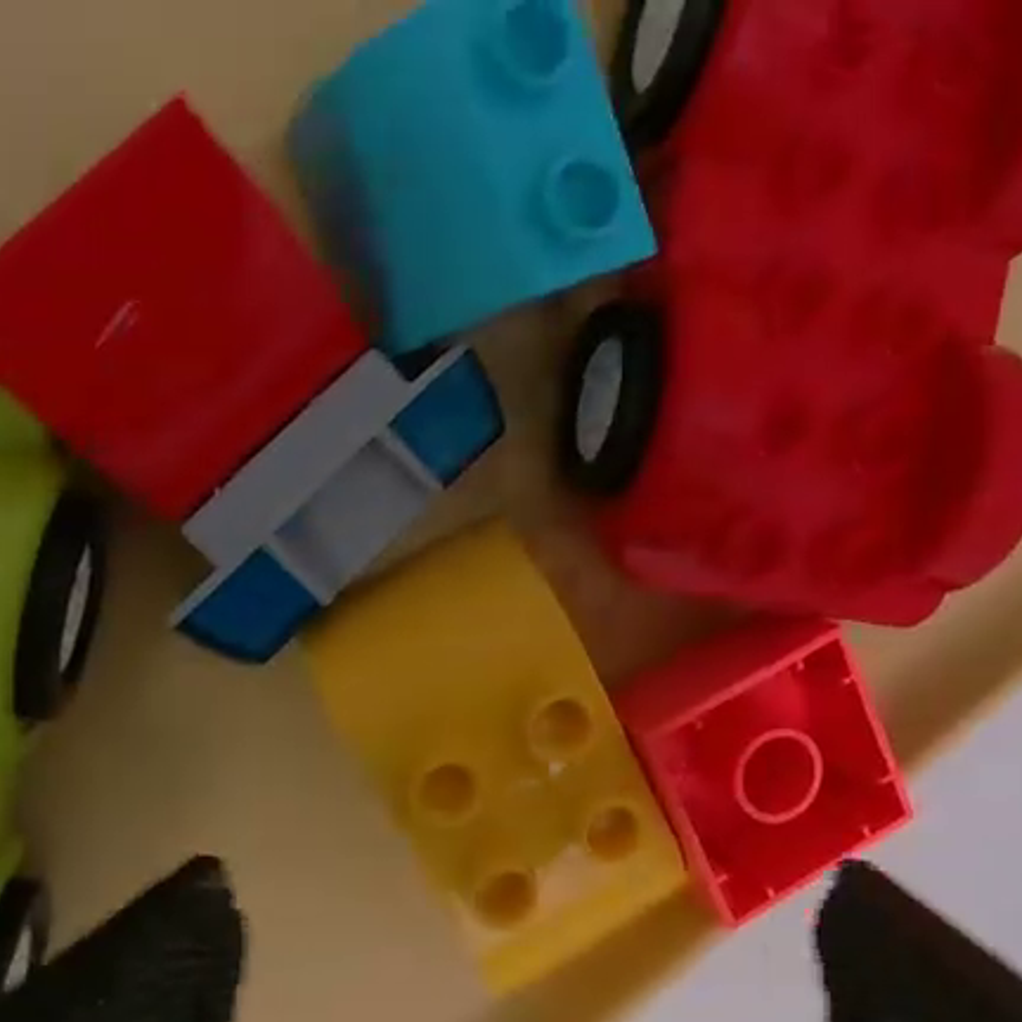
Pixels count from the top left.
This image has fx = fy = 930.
Does the red sloped block seen at (755, 734) have to move left or right to be centred horizontally in the picture?
Answer:
left
Is the yellow curved block seen at (457, 680) narrow enough for the robot's fingers, which open to 0.02 meters? (Y/N)
Answer:
N
Ignoring left and right, is the yellow curved block seen at (457, 680) up or down from the blue block seen at (457, 154) in the picture?
Answer:
down
In the image, does the red sloped block seen at (755, 734) appear up or down from the blue block seen at (457, 154)?
Answer:
down
Taking the red sloped block seen at (755, 734) as the fixed target, in which direction, right or left, must the yellow curved block seen at (457, 680) travel within the frame?
Answer:
right
If the red sloped block seen at (755, 734) were picked up and set down at the blue block seen at (457, 154), which way would it have moved across the image: left or right?
Answer:
left
